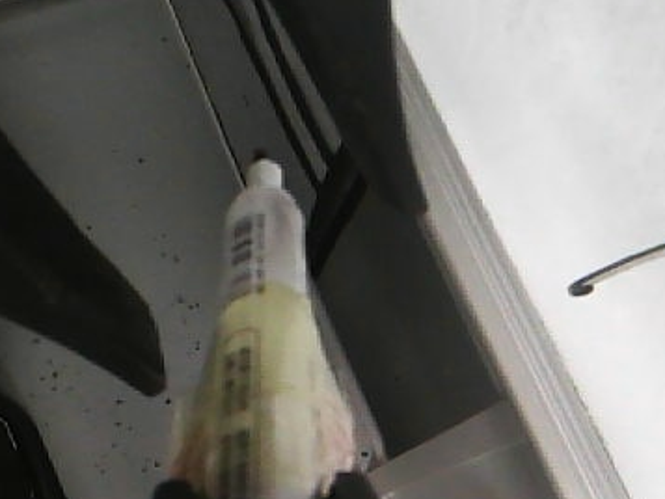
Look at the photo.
**Question:** Work out whether the surface at (257, 269) or the surface at (662, 274) is the more distant one. Tell me briefly.
**Answer:** Farther: the surface at (662, 274)

**Question:** Work out whether the surface at (449, 442) or the surface at (572, 272) is the more distant one. Tell me briefly.
**Answer:** Farther: the surface at (449, 442)

**Question:** Work out whether the surface at (502, 375) or the surface at (6, 218) is the more distant one. Tell me briefly.
**Answer:** Farther: the surface at (502, 375)

**Question:** What is the distance between the camera and the surface at (122, 283)? A rough figure will do. Tell me briefly.
**Answer:** Roughly 16 centimeters.

**Question:** Measure how far the surface at (257, 269) and the surface at (502, 375) are from each other. A rough figure will do. Tell me briefly.
**Answer:** Around 17 centimeters.

**Question:** The surface at (122, 283) to the surface at (572, 272), how far? A rough figure will do. Tell me briefly.
**Answer:** Just about 17 centimeters.

